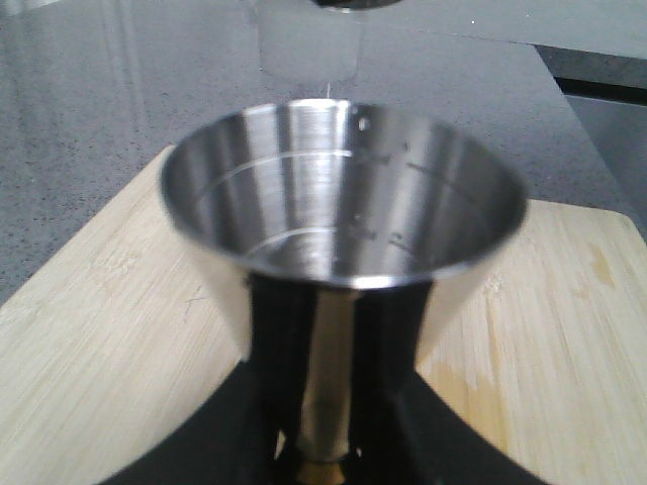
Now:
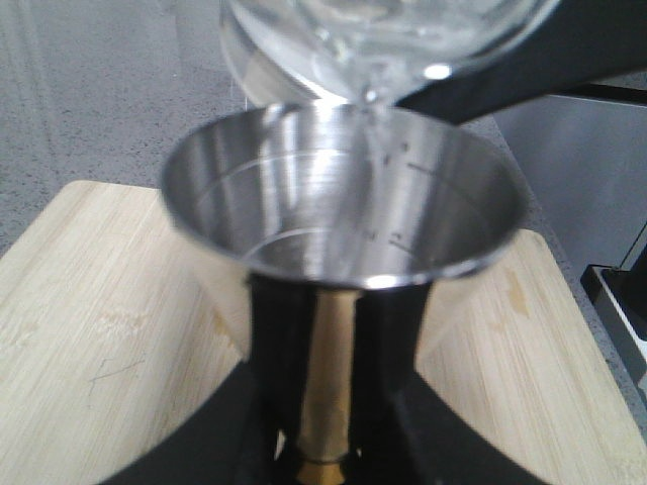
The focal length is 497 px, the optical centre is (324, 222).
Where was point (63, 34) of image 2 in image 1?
[161, 33]
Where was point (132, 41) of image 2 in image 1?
[223, 40]
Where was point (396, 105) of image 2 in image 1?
moved
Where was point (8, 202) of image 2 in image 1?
[114, 163]
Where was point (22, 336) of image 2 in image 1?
[129, 261]
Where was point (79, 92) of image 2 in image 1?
[175, 79]
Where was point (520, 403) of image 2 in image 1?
[604, 362]
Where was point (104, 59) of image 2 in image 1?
[197, 53]
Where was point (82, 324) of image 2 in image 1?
[180, 257]
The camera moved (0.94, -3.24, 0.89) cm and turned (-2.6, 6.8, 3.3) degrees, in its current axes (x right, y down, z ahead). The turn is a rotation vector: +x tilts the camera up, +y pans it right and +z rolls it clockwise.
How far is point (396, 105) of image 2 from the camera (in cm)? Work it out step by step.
Same point in image 1: it moved, so can't triangulate
Depth by eye ≈ 8.8 cm
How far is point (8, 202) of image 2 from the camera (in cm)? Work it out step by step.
Same point in image 1: (114, 163)
Lens distortion: small
With the camera's turn undone = (114, 163) rotated by (2.6, -6.8, -3.3) degrees = (35, 150)
Parallax in y = 150 - 202 = -52 px
Pixels from centre = 150 - 222 = -72 px
Depth = (focal length × move down - pixels from centre × move ahead) / parallax = (497 × (-3.24) - (-72) × 0.89) / (-52) = (-1610.28 - (-64.08)) / (-52) = -1546.2 / (-52) = 29.7 cm
